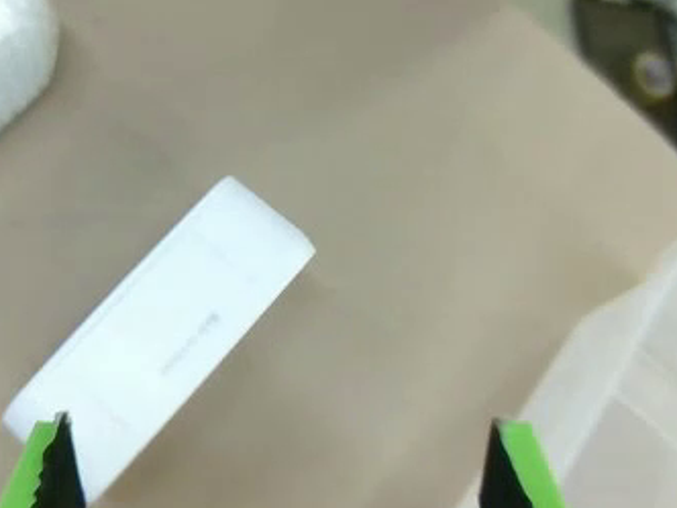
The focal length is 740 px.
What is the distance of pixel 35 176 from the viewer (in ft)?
1.081

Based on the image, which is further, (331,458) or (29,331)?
(331,458)

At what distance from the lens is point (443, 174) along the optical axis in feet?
1.269

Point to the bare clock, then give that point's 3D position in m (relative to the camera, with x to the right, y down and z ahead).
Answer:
(162,329), at (-0.064, 0.028, 0.263)

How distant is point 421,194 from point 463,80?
7.5cm

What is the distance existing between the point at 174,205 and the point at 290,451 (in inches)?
5.07

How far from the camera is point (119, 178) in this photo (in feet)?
1.117

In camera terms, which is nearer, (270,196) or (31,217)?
(31,217)

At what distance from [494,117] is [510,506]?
1.032 feet

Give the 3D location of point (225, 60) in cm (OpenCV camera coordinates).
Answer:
(-5.7, -10.0, 36.8)

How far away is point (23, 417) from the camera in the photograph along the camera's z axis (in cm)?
24.5

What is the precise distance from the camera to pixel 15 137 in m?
0.331

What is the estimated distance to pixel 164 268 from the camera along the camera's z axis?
0.267m

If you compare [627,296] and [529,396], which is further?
[529,396]

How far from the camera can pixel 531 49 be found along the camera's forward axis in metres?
0.422

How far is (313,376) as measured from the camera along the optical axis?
346 mm

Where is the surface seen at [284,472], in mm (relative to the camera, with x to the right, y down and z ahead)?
(-23, 101, 332)

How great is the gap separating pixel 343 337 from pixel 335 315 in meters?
0.011
